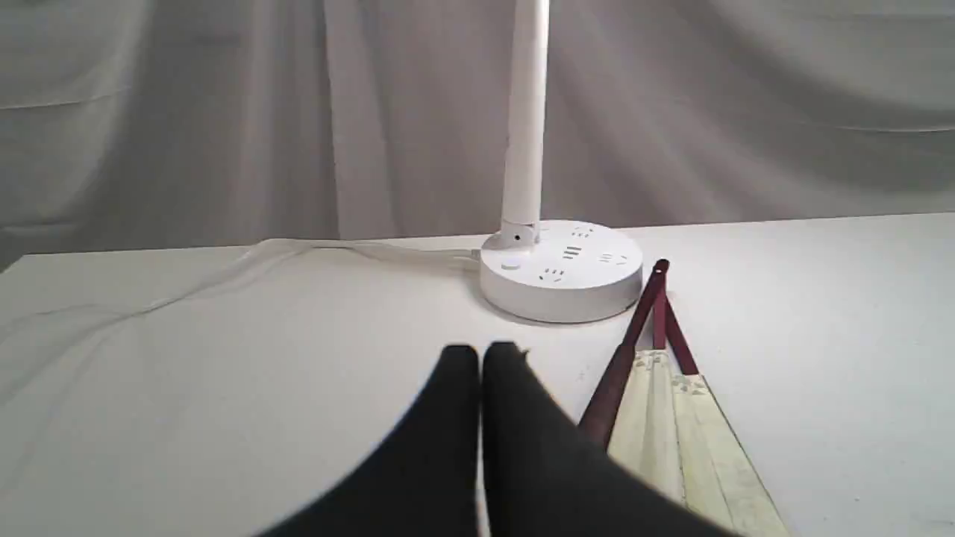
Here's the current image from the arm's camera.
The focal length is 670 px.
A crop window starts centred on the image; to move it farther from the fan at [671, 417], should it slide left or right? -> Left.
With col = 1 - int(2 * x / width), which index would the fan at [671, 417] get, column 1 or column 0? -> Column 0.
